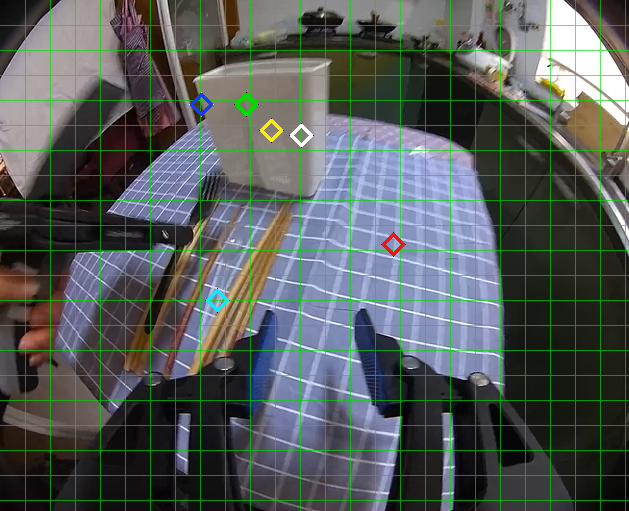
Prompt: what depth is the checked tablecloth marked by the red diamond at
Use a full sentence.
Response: The checked tablecloth marked by the red diamond lies at roughly 25.2 cm from the camera.

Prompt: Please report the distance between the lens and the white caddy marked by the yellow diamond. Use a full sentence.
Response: Measured from the camera, the white caddy marked by the yellow diamond is 22.4 cm away.

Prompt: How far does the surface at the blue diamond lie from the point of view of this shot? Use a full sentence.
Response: The estimated depth of the surface at the blue diamond from the camera is 21.7 cm.

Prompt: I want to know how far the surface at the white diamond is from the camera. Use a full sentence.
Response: Relative to the camera, the surface at the white diamond sits at a depth of 22.0 cm.

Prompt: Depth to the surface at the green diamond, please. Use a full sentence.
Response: The surface at the green diamond sits 20.4 cm from the camera.

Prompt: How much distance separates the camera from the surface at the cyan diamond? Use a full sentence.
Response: The surface at the cyan diamond sits 22.1 cm from the camera.

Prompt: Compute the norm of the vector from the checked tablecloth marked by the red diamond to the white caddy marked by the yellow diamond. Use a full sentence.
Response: From the checked tablecloth marked by the red diamond to the white caddy marked by the yellow diamond it is 17.8 cm.

